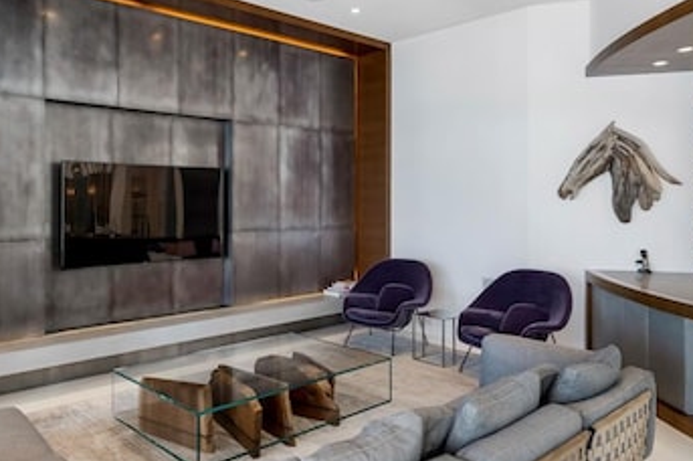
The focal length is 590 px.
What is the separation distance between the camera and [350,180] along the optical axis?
754 centimetres

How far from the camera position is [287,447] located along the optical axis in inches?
145

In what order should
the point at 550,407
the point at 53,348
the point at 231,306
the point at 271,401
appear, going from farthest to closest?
1. the point at 231,306
2. the point at 53,348
3. the point at 271,401
4. the point at 550,407

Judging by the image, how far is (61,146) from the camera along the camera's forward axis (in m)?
4.84

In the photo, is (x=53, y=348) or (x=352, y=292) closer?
(x=53, y=348)

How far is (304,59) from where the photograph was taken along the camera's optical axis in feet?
22.5

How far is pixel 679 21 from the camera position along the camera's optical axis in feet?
13.2

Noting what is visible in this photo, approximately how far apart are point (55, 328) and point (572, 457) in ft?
13.6

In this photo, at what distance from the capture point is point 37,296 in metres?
4.73

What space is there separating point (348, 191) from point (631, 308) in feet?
12.0

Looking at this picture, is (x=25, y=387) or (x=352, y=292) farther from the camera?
(x=352, y=292)

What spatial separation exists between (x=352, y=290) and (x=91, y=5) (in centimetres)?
398

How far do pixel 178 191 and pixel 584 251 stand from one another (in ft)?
13.1

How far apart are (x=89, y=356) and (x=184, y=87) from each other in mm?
2678

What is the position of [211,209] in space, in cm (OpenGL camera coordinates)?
(-143, 23, -602)

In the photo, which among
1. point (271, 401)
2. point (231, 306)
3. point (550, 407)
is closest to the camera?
point (550, 407)

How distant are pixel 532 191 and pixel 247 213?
9.72 ft

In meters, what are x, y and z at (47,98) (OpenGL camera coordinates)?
(-2.53, 1.12, -4.70)

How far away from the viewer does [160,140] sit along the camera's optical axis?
555 centimetres

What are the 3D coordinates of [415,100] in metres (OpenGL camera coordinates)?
(0.79, 1.55, -6.95)

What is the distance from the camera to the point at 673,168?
5479 mm

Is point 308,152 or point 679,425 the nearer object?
point 679,425

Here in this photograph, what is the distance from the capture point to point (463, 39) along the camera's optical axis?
254 inches
